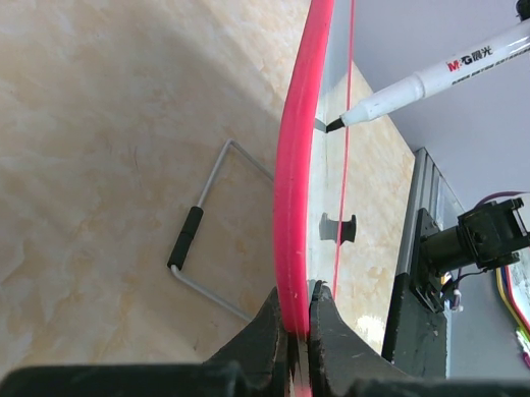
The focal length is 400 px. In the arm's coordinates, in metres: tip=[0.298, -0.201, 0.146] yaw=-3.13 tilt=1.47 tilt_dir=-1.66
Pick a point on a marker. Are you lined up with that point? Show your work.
Marker: at (527, 36)
Going straight down, the gripper lands at: (138, 363)
Offset right in the picture ~ 0.010 m
Offset up in the picture ~ 0.067 m
Picture right, in the arm's axes = (cos(yaw), sin(yaw)) = (cos(-3.13), sin(-3.13)) = (-1.000, -0.012)
Picture up, in the arm's axes = (-sin(yaw), cos(yaw)) = (0.012, -1.000)
Move = offset right * picture right + offset up * picture up = 0.010 * (-1.000, -0.012) + 0.067 * (0.012, -1.000) = (-0.009, -0.067) m
Goal = tip + move = (0.298, -0.201) + (-0.009, -0.067) = (0.289, -0.268) m
Length of the move = sqrt((-0.009)**2 + (-0.067)**2) = 0.068 m
Lined up (within 0.02 m)? 0.068 >= 0.02, so no
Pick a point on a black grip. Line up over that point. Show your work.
Black grip: at (177, 257)
Going straight down, the gripper lands at: (138, 363)
Offset right in the picture ~ 0.008 m
Offset up in the picture ~ 0.073 m
Picture right, in the arm's axes = (cos(yaw), sin(yaw)) = (cos(-3.13), sin(-3.13)) = (-1.000, -0.012)
Picture up, in the arm's axes = (-sin(yaw), cos(yaw)) = (0.012, -1.000)
Move = offset right * picture right + offset up * picture up = 0.008 * (-1.000, -0.012) + 0.073 * (0.012, -1.000) = (-0.007, -0.073) m
Goal = tip + move = (0.298, -0.201) + (-0.007, -0.073) = (0.291, -0.274) m
Length of the move = sqrt((-0.007)**2 + (-0.073)**2) = 0.073 m
Lined up before the move (within 0.02 m)? 0.073 >= 0.02, so no
